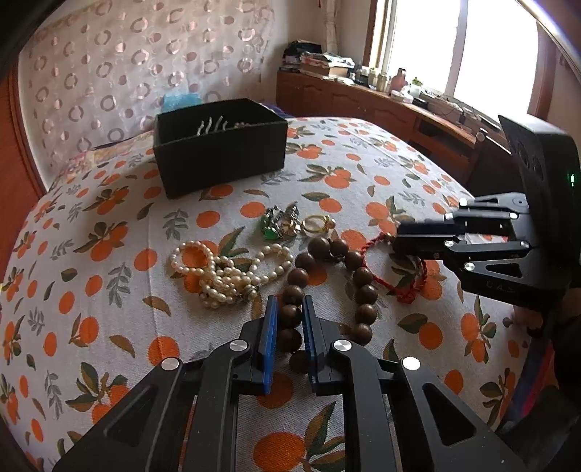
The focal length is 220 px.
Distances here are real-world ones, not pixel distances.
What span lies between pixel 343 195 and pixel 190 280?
0.524 ft

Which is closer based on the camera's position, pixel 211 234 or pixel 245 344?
pixel 245 344

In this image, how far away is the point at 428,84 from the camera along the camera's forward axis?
112.5cm

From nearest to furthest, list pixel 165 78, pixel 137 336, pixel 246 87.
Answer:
pixel 137 336, pixel 165 78, pixel 246 87

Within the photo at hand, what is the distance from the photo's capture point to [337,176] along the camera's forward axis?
237mm

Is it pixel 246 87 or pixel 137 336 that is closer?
pixel 137 336

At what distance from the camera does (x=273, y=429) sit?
8.6 cm

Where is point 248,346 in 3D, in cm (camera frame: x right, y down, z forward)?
(-1.6, 3.8, 7.8)

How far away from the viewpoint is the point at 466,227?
0.14 metres

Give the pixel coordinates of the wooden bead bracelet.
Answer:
[328, 286]

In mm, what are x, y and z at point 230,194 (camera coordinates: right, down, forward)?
(-56, -49, 199)

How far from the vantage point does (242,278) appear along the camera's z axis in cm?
13.4

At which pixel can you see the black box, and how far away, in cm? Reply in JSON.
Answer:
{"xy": [217, 153], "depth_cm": 18.1}

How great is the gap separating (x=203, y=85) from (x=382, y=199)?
2087mm

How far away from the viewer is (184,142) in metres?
0.16

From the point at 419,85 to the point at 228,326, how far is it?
70.47 inches

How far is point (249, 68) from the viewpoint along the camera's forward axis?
5.107ft

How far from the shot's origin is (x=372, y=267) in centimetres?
16.0

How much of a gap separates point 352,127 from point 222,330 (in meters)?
0.40
